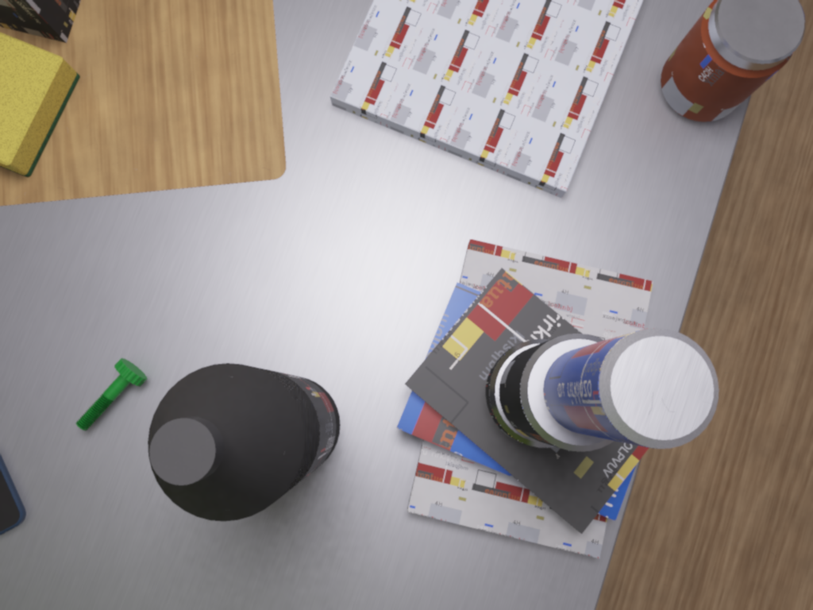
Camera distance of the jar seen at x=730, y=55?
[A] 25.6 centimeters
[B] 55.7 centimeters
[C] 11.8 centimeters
[B]
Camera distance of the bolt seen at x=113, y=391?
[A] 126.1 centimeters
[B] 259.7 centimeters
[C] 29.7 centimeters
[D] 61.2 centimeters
[D]
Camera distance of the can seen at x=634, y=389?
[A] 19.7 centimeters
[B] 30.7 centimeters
[B]
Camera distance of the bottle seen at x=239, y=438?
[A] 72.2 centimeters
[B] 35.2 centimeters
[B]
